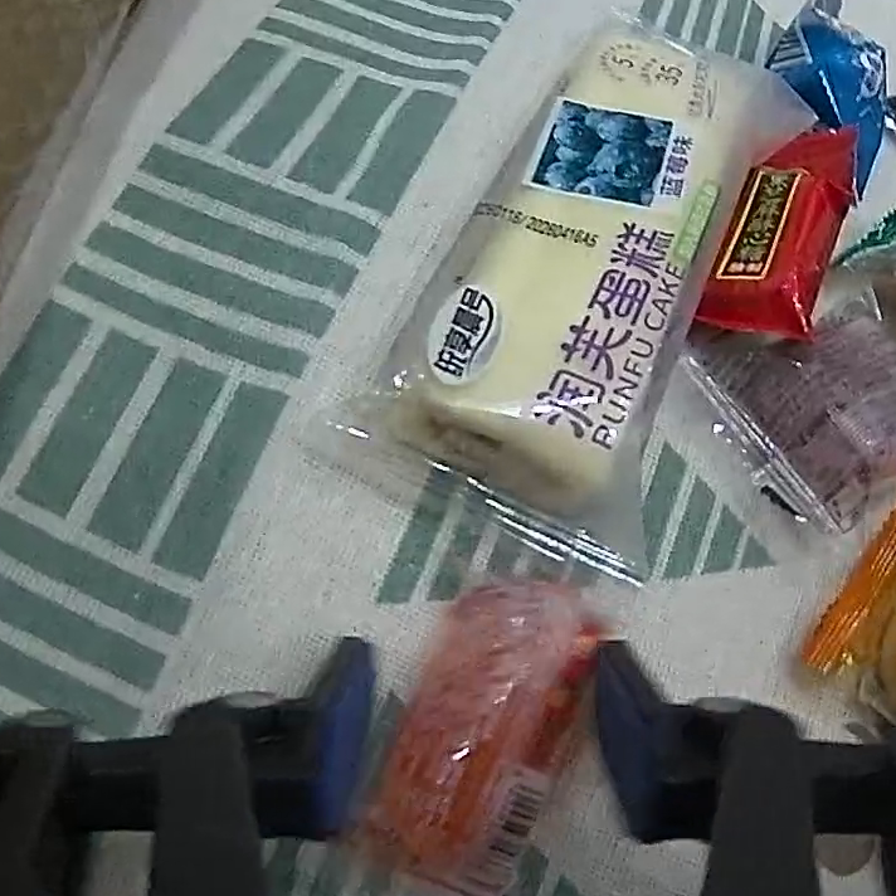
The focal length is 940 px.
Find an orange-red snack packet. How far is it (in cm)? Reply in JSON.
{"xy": [483, 733], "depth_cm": 14.1}
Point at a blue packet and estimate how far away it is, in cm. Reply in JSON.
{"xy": [831, 64], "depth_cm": 21.6}
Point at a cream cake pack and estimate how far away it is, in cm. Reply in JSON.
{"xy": [571, 280], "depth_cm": 16.6}
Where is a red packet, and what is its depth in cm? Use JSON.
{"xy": [773, 235], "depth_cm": 19.5}
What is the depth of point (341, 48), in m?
0.208
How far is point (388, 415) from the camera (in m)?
0.172
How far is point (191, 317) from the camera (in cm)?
17.2
